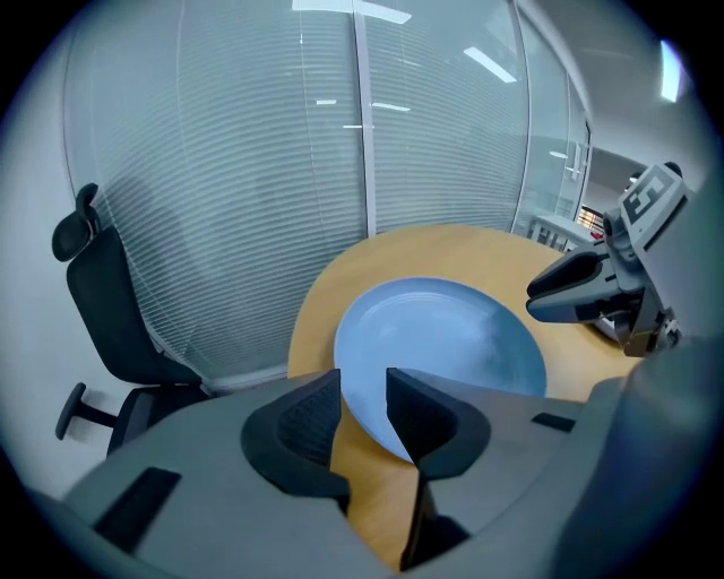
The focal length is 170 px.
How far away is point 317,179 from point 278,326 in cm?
64.5

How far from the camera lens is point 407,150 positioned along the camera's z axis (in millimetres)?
518

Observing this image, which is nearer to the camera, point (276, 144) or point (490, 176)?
point (276, 144)

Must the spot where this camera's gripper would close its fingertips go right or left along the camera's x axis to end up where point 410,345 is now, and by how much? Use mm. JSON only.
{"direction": "right", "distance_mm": 57}

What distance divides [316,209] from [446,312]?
1.669 feet

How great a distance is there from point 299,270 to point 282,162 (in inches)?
15.08

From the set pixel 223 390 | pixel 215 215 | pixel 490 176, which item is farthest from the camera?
pixel 223 390

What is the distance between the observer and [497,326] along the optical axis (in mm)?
212

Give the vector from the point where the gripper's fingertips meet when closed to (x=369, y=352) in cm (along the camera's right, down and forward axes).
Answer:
(0.1, 2.8, 9.8)

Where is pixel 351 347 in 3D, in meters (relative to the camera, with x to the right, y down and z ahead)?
(-0.013, 0.072, 0.199)

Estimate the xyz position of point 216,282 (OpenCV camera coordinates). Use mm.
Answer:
(-549, -23, 531)

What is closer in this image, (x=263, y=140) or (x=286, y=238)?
(x=263, y=140)

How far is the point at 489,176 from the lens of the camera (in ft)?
2.280

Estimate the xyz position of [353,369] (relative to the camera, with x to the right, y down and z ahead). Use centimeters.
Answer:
(-1.0, 9.0, 17.9)

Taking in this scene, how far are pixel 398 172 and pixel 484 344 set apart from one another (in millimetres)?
621

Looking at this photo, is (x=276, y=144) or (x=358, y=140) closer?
(x=276, y=144)

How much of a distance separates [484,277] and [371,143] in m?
0.522

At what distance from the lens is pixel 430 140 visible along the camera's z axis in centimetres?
51.6

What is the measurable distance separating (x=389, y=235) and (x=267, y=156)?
469mm

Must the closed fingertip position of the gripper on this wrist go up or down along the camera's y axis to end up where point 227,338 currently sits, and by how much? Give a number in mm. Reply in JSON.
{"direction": "down", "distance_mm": 190}

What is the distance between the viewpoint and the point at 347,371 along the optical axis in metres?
0.171

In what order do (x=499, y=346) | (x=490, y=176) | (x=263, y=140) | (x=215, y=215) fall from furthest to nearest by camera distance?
1. (x=490, y=176)
2. (x=215, y=215)
3. (x=263, y=140)
4. (x=499, y=346)

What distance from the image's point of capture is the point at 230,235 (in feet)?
1.552

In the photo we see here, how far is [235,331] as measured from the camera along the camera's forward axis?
680 mm

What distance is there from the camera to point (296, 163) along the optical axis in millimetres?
436

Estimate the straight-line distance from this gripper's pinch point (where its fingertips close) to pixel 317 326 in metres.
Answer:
0.179

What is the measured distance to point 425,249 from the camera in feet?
1.575
